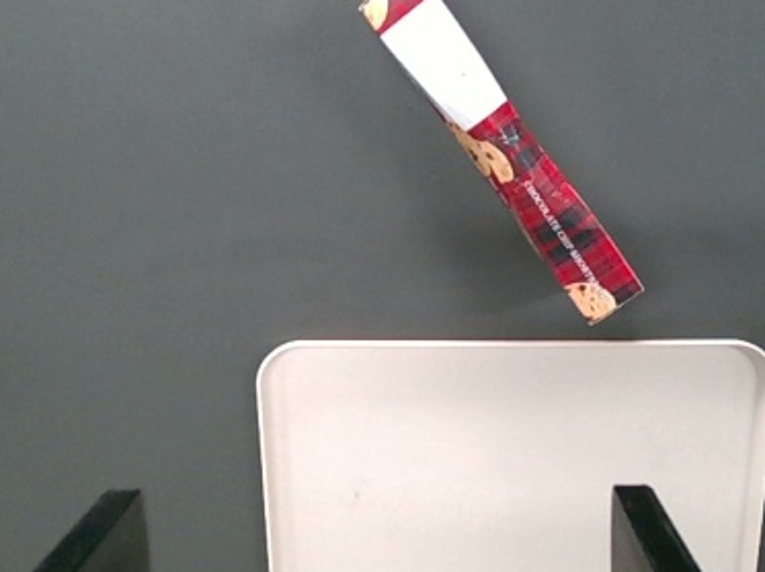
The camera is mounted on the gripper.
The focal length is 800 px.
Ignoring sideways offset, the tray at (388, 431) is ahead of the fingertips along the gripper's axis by 38.5cm.
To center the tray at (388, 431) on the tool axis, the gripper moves 1.7cm left and 15.3cm down.
